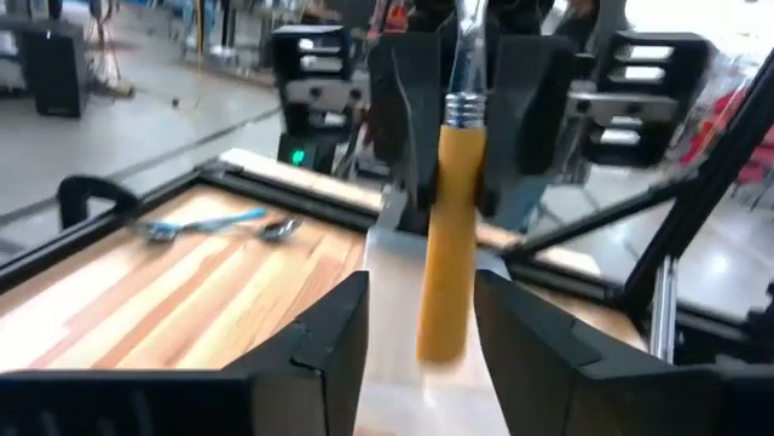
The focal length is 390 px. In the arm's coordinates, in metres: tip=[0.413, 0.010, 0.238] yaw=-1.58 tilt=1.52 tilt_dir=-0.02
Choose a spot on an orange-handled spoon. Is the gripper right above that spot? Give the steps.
Orange-handled spoon: pixel (450, 230)
Where the gripper would land: below the picture
Error right in the picture: about 0.006 m
Error up in the picture: about 0.020 m
Picture right, in the arm's axes = (cos(yaw), sin(yaw)) = (cos(-1.58), sin(-1.58)) = (-0.009, -1.000)
Picture up, in the arm's axes = (-sin(yaw), cos(yaw)) = (1.000, -0.009)
Move = error right * picture right + error up * picture up = 0.006 * (-0.009, -1.000) + 0.020 * (1.000, -0.009) = (0.020, -0.006) m
Target = tip + move = (0.413, 0.010) + (0.020, -0.006) = (0.433, 0.004) m
Distance to move = sqrt(0.020^2 + (-0.006)^2) = 0.021 m
Lined up (within 0.02 m)? 0.021 >= 0.02, so no
